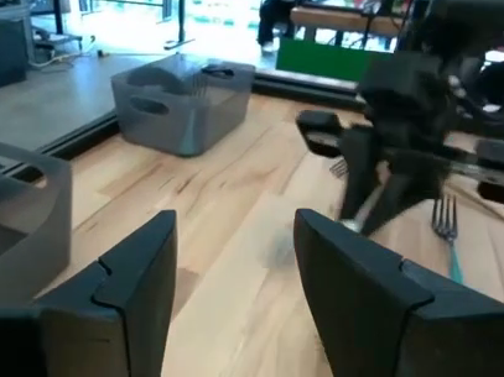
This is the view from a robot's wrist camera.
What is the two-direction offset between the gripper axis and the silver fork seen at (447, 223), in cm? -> 23.5 centimeters right, then 14.0 centimeters down
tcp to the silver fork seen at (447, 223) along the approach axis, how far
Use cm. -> 25.4 centimeters
